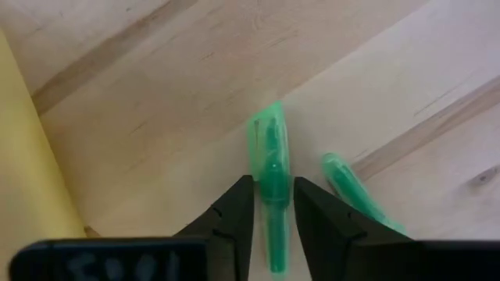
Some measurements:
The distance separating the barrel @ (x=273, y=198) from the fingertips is 0.7 cm.
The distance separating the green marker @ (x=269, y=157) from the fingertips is 1.7 cm.
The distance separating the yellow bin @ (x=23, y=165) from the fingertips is 9.3 cm.
